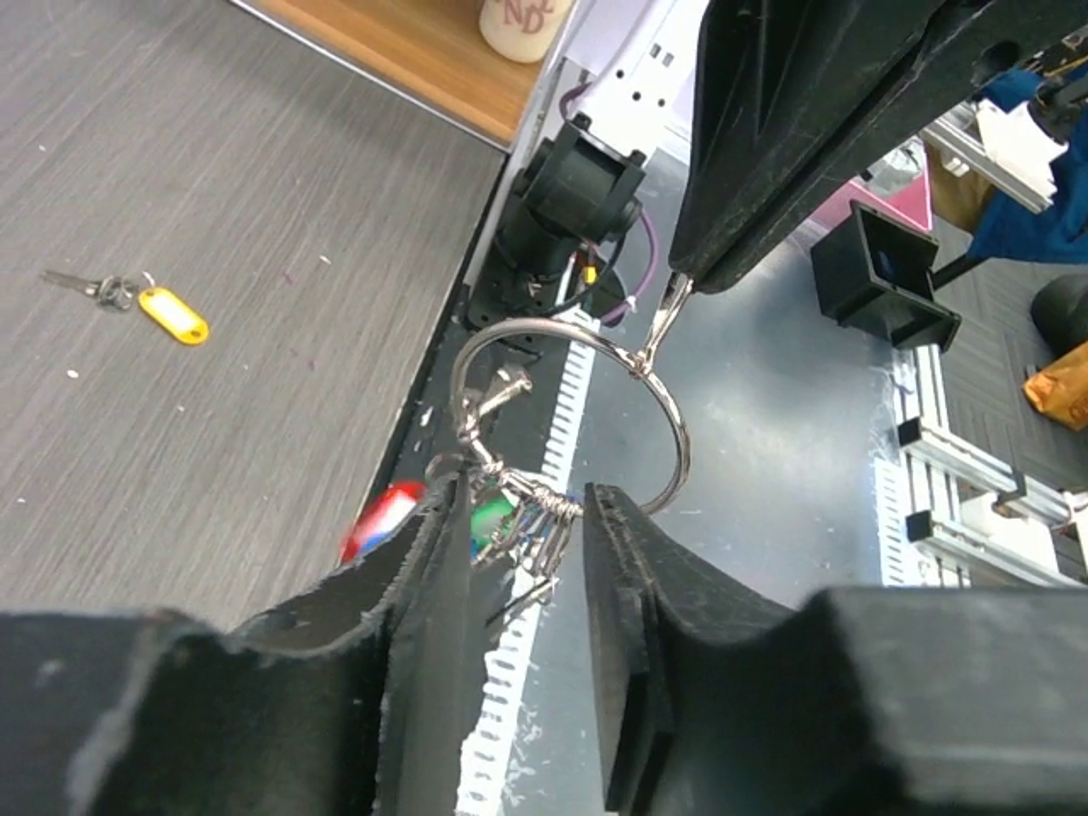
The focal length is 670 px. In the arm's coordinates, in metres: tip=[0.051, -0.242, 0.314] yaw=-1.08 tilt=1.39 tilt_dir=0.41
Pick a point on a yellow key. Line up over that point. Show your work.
Yellow key: pixel (167, 313)
Spot straight below the gripper: (321, 665)
Error right in the image: about -0.130 m
Error up in the image: about 0.208 m
Image right, in the arm's axes = (cos(yaw), sin(yaw)) = (cos(-1.08), sin(-1.08)) = (0.471, -0.882)
Image up, in the arm's axes = (-sin(yaw), cos(yaw)) = (0.882, 0.471)
Move = error right * image right + error up * image up = -0.130 * (0.471, -0.882) + 0.208 * (0.882, 0.471) = (0.122, 0.213) m
Goal = tip + move = (0.051, -0.242) + (0.122, 0.213) = (0.173, -0.029) m
Distance to move = sqrt(0.122^2 + 0.213^2) = 0.245 m
Lined up to begin with (within 0.02 m)? 0.245 >= 0.02, so no
